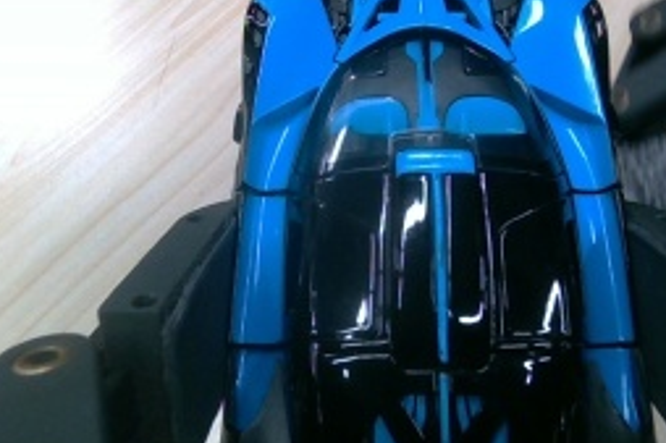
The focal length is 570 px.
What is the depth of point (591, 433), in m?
0.075
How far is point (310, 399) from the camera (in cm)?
7.4
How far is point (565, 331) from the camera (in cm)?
7.5
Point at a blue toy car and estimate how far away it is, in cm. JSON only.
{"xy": [436, 391], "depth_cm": 7.2}
